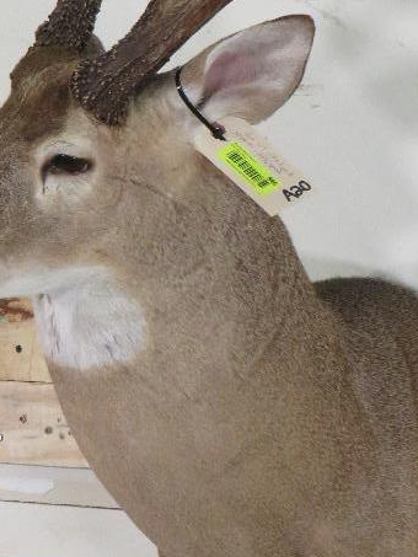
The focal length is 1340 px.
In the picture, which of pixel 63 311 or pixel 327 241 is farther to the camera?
pixel 327 241

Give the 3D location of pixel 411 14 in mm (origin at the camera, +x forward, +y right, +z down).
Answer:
(2225, 338, -441)

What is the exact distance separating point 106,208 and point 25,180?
11cm

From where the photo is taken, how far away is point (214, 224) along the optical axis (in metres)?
1.79

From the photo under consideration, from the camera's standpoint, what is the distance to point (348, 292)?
7.22ft

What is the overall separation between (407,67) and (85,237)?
30.2 inches

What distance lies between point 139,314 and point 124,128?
0.24 meters

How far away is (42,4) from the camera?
2440 millimetres

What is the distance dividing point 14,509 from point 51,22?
1100 mm

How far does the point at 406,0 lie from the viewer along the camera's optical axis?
2223 millimetres

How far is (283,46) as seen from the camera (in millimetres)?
1771

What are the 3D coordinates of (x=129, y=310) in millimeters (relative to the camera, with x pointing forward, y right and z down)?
(1760, -104, 41)

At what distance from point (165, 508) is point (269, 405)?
0.65 ft

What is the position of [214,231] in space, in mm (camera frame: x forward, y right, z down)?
(1789, 7, -62)

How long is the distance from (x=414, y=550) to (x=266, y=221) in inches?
20.9

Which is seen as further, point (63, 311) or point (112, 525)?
point (112, 525)

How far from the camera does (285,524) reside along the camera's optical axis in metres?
1.86

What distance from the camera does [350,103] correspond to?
229 cm

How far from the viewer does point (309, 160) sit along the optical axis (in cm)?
232

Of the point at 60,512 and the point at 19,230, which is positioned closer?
the point at 19,230

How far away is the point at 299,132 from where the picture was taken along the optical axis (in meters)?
2.33
